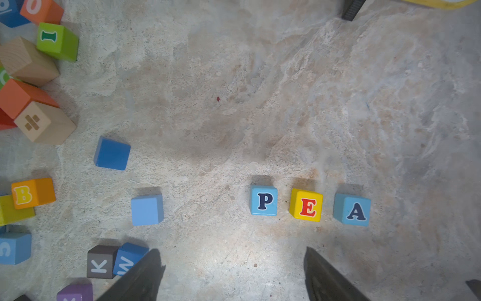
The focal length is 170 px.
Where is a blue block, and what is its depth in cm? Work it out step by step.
Position in the image: (351, 206)
Edge pixels: (350, 224), (353, 195)
Size in pixels = √((353 − 350)² + (224 − 195)²) = 29 px
Real size ≈ 3.0 cm
Distance = focal length × real size ÷ size in pixels = 170 × 3.0 ÷ 29 = 17.6 cm
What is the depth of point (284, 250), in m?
0.201
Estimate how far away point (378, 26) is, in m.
0.194
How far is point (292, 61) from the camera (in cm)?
19.6
